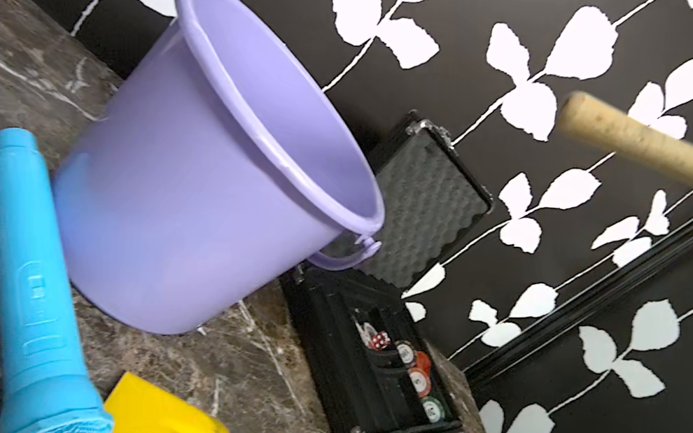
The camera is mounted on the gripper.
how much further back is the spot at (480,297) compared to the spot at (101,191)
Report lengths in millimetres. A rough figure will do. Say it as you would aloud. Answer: five hundred ninety-seven millimetres
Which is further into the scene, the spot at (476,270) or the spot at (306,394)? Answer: the spot at (476,270)
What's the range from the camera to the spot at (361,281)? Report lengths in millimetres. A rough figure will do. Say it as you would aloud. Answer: six hundred fifty-six millimetres
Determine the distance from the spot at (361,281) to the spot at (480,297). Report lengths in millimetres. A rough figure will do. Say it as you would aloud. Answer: three hundred forty-nine millimetres
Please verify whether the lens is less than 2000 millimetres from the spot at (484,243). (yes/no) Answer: yes
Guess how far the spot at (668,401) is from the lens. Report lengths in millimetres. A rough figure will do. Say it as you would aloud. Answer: seven hundred seventy-three millimetres
